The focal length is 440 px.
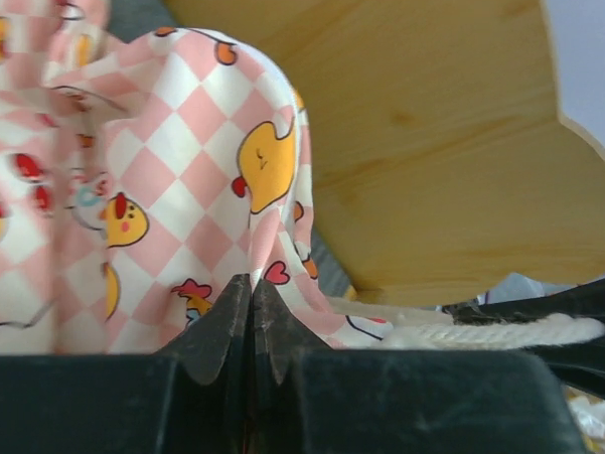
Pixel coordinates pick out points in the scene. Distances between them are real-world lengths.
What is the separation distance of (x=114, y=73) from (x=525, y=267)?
24.5cm

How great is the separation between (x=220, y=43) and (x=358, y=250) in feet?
0.68

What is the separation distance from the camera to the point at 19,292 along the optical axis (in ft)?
0.43

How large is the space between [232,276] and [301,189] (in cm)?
4.5

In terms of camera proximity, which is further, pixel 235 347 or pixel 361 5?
pixel 361 5

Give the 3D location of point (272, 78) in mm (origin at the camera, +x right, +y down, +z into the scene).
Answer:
(-11, -54, 157)

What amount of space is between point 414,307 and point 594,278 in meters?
0.12

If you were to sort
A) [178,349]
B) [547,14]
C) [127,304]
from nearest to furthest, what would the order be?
[178,349]
[127,304]
[547,14]

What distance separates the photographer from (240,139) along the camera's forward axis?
0.16m

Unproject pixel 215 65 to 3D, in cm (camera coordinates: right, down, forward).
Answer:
(-3.2, -5.9, 15.6)

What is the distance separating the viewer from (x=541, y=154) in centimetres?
22.4

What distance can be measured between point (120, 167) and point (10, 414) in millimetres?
126

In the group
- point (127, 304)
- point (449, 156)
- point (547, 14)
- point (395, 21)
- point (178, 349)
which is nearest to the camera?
point (178, 349)

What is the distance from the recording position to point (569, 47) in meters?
0.56

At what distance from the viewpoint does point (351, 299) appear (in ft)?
1.12

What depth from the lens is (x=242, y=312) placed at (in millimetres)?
106

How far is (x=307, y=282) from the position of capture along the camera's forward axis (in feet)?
0.51

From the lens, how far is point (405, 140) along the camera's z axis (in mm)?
255

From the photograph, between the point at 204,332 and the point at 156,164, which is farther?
the point at 156,164

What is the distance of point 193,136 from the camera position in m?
0.15

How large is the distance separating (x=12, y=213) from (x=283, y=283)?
0.09 m

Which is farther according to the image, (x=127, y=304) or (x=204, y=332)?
(x=127, y=304)

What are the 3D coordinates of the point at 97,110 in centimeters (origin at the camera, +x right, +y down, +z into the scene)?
(-8.3, -4.7, 16.9)
